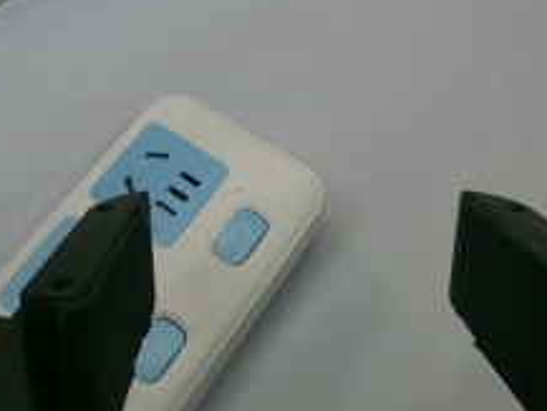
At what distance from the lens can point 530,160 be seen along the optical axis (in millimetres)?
218

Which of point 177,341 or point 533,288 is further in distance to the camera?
point 177,341

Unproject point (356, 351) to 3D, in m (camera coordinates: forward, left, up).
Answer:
(0.189, -0.028, -0.050)

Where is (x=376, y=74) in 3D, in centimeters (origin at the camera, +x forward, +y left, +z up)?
(23.3, -4.4, 5.6)

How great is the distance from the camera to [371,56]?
9.29 inches

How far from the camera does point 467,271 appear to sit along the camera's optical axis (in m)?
0.098

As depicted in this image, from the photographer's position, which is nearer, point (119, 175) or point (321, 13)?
point (119, 175)

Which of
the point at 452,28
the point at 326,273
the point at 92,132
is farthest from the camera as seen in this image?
the point at 452,28

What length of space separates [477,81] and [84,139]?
165 millimetres

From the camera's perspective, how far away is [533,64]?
0.236 m

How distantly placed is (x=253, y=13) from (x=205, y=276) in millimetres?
134

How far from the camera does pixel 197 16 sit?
24.4 centimetres

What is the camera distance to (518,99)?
9.00 inches

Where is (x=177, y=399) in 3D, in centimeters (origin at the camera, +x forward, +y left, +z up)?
(15.4, 2.7, -5.4)

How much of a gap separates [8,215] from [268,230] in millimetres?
105

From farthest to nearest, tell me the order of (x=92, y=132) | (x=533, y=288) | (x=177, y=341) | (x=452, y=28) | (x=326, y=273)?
(x=452, y=28) → (x=92, y=132) → (x=326, y=273) → (x=177, y=341) → (x=533, y=288)

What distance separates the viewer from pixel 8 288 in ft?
0.541

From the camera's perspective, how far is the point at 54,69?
0.233m

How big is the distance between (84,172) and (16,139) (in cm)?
3.4

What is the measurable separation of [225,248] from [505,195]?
0.371 feet

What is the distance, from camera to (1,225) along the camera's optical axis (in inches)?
8.07

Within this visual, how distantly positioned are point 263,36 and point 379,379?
0.489 feet
